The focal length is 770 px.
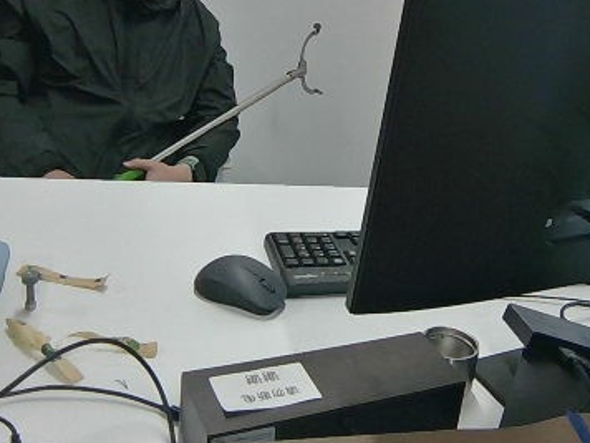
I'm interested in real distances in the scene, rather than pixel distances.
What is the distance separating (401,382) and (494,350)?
21.5 centimetres

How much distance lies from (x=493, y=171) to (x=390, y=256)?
0.344 feet

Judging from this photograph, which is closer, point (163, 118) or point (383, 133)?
point (383, 133)

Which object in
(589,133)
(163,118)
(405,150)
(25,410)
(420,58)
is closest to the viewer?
(420,58)

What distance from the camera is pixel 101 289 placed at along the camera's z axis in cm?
87.6

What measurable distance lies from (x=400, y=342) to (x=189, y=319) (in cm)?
24.3

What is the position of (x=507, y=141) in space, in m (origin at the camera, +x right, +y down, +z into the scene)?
(0.165, -0.061, 0.581)

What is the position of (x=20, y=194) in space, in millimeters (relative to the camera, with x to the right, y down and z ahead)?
(-368, -38, 1080)

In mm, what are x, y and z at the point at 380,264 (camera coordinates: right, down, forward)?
(67, 34, 601)

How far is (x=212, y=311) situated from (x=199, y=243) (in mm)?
162

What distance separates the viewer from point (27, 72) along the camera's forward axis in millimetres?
1568

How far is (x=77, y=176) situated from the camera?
1544 mm

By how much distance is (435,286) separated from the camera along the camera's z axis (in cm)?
63.0

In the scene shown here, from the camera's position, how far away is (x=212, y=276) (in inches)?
34.41

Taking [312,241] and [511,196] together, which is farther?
[312,241]

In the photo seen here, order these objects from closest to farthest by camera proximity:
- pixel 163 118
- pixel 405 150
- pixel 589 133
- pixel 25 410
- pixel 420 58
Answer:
pixel 420 58 → pixel 405 150 → pixel 589 133 → pixel 25 410 → pixel 163 118

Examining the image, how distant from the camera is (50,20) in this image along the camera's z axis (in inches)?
60.96

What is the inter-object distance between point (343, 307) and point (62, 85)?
36.73 inches

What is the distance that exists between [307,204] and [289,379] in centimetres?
51.4

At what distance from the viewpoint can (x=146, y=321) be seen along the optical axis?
2.721 ft

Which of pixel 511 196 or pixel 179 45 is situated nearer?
pixel 511 196

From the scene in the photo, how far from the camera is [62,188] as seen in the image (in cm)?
111.3

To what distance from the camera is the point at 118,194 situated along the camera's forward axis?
1.11 m
